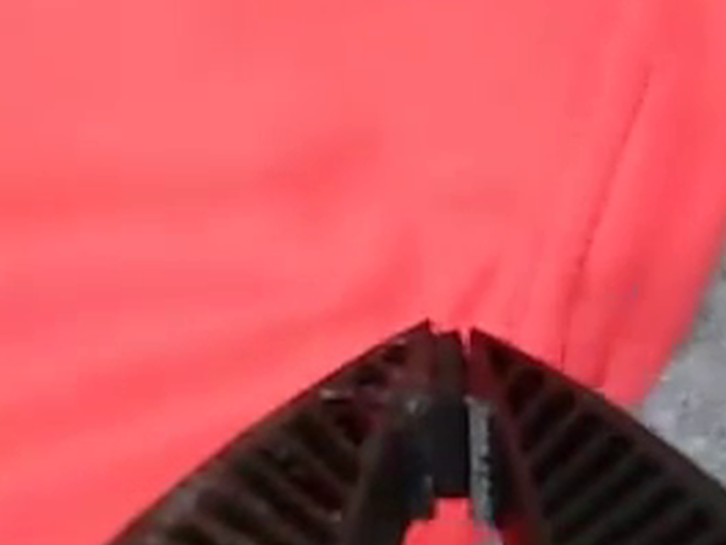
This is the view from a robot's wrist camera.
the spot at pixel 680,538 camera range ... 10 centimeters
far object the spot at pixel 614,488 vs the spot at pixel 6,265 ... the spot at pixel 6,265
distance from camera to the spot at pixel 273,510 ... 11 centimeters
